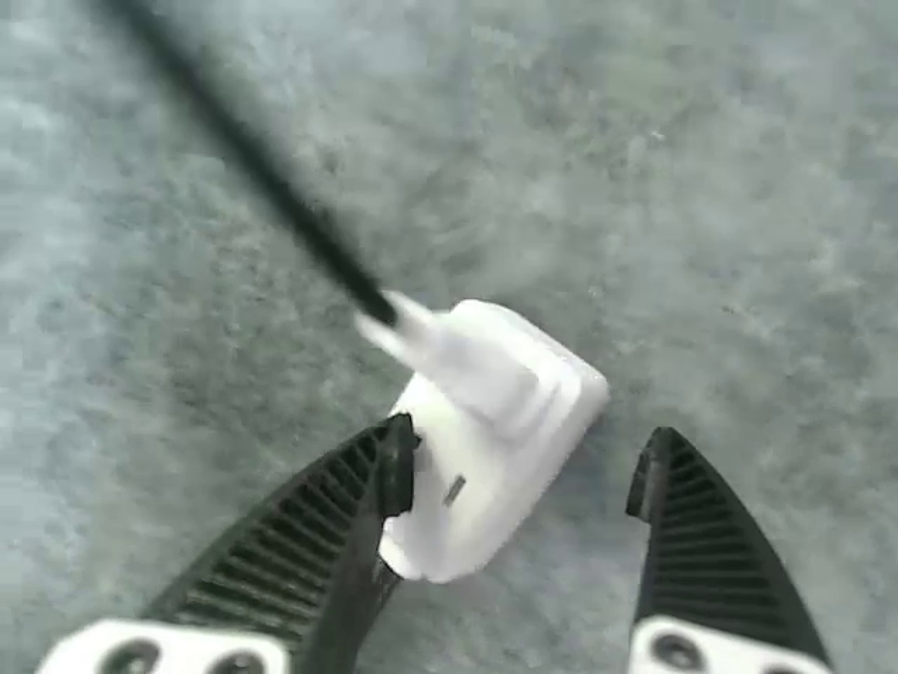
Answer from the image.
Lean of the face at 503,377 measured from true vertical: 58 degrees
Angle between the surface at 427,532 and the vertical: 69 degrees
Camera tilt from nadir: 10 degrees
